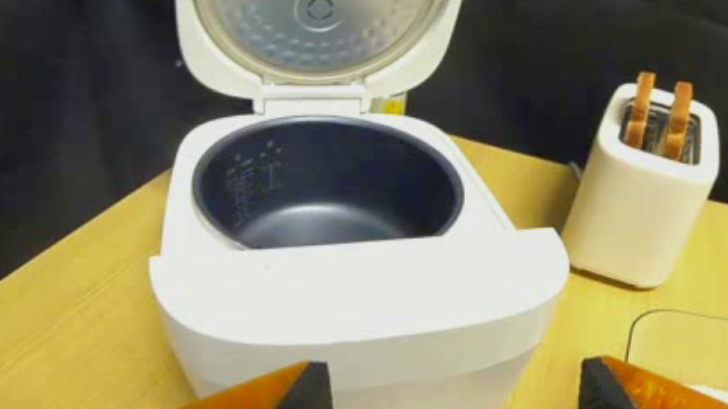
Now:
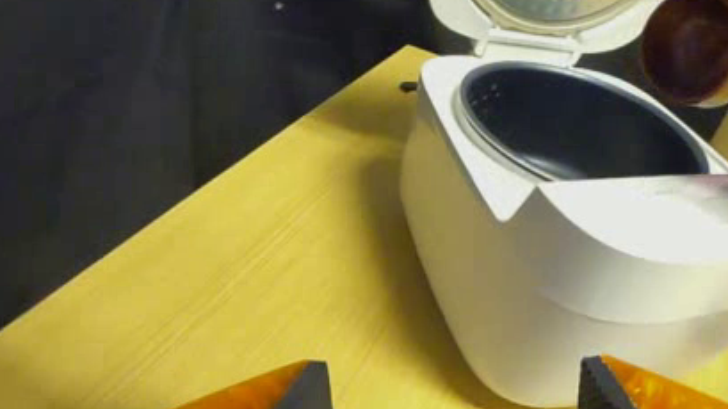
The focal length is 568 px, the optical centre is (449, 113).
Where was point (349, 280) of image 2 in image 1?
[146, 331]
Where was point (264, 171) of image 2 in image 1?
[94, 240]
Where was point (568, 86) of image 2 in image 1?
[341, 138]
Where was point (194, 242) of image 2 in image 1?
[33, 296]
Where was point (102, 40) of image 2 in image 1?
[16, 111]
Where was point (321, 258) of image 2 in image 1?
[128, 311]
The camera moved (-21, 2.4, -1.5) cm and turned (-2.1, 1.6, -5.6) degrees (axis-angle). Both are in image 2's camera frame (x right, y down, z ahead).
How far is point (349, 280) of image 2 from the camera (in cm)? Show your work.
Match in image 1: (146, 331)
Lens distortion: too large to triangulate
Depth by eye ≈ 41.4 cm
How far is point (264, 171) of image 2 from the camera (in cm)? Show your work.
Match in image 1: (94, 240)
Lens distortion: too large to triangulate
Depth by eye ≈ 51.7 cm
